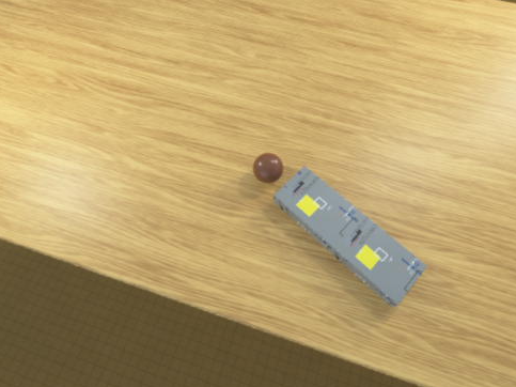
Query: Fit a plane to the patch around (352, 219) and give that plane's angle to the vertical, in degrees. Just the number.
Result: 90
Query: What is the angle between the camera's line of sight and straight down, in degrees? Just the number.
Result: 24
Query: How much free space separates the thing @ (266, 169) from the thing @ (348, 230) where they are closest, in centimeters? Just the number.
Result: 1.3
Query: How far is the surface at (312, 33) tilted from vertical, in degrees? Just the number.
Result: 90
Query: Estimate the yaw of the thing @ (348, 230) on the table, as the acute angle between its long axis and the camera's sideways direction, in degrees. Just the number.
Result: 45
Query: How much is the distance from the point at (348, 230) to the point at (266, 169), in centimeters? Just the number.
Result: 13.2
